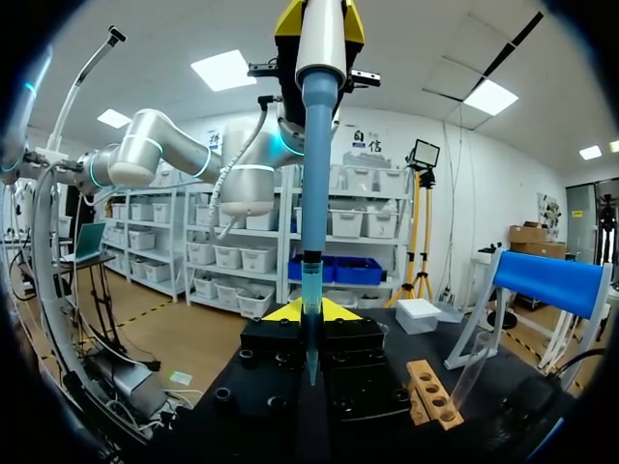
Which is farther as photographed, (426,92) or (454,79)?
(426,92)

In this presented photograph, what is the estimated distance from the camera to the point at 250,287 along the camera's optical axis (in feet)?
6.745

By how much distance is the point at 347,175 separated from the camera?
1861mm

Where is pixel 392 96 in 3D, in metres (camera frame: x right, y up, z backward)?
(0.951, 1.566, -1.980)

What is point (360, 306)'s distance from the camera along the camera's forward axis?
1930 millimetres

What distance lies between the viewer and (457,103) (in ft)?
5.664

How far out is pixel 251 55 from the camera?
1420 millimetres

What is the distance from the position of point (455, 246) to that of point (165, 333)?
11.158ft

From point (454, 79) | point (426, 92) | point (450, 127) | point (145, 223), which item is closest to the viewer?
point (454, 79)

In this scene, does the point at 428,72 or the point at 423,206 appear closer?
the point at 428,72

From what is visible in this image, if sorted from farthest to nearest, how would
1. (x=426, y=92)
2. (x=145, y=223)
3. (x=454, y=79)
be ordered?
(x=145, y=223) → (x=426, y=92) → (x=454, y=79)

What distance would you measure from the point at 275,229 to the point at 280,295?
65.6 cm

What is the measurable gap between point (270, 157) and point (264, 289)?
1.926m

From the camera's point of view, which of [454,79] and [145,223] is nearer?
[454,79]

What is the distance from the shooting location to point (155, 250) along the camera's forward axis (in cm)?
232.1

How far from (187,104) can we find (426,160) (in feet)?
10.265

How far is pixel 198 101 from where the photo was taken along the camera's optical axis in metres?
2.116

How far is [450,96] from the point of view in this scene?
164.3 centimetres

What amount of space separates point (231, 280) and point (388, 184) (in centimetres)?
198.3

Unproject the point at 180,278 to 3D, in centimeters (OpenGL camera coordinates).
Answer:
(-173.5, -69.7, -218.3)

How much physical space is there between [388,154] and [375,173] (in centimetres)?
68.6

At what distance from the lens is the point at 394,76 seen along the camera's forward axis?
1.611 metres

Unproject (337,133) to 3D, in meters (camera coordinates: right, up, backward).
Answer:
(0.293, 1.145, -2.366)
